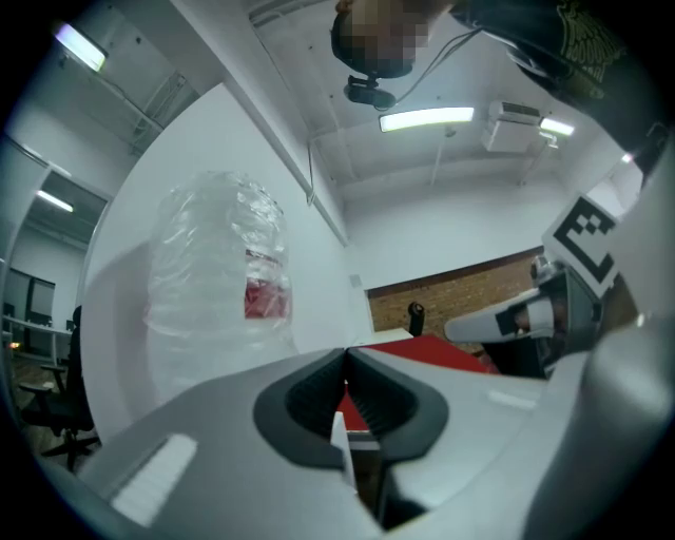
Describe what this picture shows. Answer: A fisheye view past a gripper with black fingertips shows a bulky item in clear plastic wrap beside a white panel, a red surface, and a person with a blurred face in a white room.
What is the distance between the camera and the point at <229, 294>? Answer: Maybe 17.5 centimetres.
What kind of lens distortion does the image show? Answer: Strong fisheye distortion with dark corners
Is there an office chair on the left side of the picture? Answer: Yes, a black office chair is at the left.
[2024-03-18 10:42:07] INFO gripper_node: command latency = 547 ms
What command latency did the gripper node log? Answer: The logged command latency was 547 ms.
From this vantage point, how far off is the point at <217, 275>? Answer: About 17.1 centimetres.
